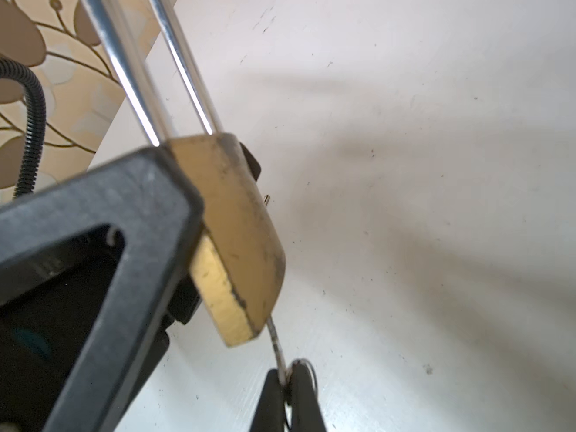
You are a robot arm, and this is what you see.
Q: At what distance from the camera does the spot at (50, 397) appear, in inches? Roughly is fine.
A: 3
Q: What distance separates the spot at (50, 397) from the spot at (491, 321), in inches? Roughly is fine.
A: 7
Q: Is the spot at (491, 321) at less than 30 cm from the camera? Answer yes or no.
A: Yes
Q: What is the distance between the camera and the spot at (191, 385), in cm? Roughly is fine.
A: 24
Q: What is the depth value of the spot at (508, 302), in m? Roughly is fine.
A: 0.15
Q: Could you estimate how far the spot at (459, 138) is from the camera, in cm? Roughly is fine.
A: 18
